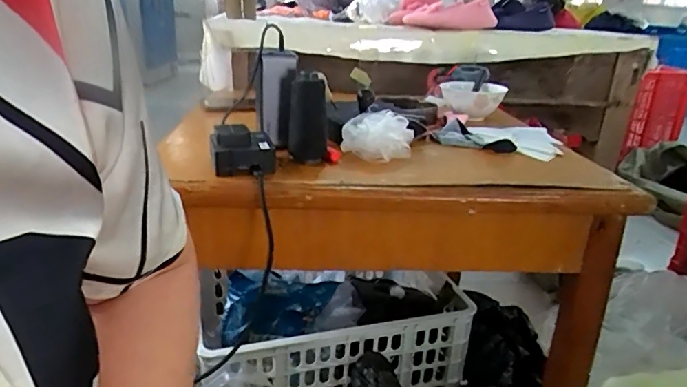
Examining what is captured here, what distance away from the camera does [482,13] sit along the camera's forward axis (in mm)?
1208

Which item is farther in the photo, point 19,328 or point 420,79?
point 420,79

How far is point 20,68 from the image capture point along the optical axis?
7.07 inches

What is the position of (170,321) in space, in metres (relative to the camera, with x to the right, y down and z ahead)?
(-0.118, 0.087, 0.345)

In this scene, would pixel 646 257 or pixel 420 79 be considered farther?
pixel 646 257

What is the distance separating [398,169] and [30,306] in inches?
19.40

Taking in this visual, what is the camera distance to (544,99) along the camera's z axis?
1260 mm

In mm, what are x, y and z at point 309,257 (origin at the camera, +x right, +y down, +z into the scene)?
(-42, 78, 621)

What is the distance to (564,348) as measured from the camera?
28.03 inches

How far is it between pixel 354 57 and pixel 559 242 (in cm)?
66.2

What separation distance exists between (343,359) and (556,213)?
17.29 inches

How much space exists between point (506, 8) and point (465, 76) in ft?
1.726

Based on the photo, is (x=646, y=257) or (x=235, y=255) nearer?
(x=235, y=255)

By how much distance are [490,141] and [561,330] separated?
0.291m

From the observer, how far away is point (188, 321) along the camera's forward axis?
14.00 inches

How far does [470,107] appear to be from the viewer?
35.42 inches

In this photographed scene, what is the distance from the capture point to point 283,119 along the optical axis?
2.204ft

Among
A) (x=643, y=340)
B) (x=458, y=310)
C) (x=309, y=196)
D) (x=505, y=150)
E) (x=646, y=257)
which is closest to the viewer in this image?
(x=309, y=196)

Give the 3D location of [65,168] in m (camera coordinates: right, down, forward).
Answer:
(-0.104, -0.009, 0.191)

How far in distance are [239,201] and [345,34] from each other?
27.44 inches

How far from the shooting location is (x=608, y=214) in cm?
61.4

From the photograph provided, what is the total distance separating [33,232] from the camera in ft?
0.669

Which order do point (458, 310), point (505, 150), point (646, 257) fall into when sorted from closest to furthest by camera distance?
point (505, 150) < point (458, 310) < point (646, 257)
